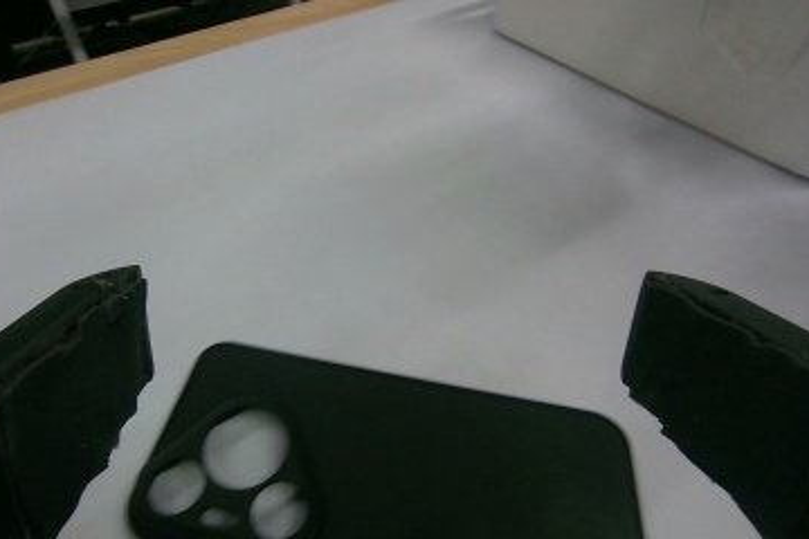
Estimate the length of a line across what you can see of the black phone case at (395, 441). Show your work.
Real size: about 16.2 cm
Edges: (158, 441), (625, 441)
Apparent size = 625 - 158 = 467 px
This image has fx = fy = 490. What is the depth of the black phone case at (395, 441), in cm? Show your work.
Depth = focal length * real size / apparent size = 490 * 16.2 / 467 = 17.0 cm
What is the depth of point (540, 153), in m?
0.29
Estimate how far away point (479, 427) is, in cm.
17.0
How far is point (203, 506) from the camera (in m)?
0.16
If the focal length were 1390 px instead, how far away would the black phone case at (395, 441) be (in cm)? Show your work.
Depth = focal length * real size / apparent size = 1390 * 16.2 / 467 = 48.2 cm
